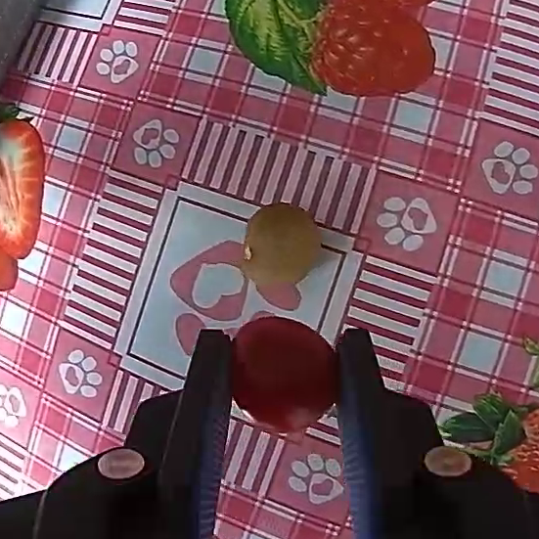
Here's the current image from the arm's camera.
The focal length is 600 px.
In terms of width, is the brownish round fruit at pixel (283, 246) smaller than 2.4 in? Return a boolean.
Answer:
True
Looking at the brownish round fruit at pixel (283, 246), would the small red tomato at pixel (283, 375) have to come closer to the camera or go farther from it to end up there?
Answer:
farther
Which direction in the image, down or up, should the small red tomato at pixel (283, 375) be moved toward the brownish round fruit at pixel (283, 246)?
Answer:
up
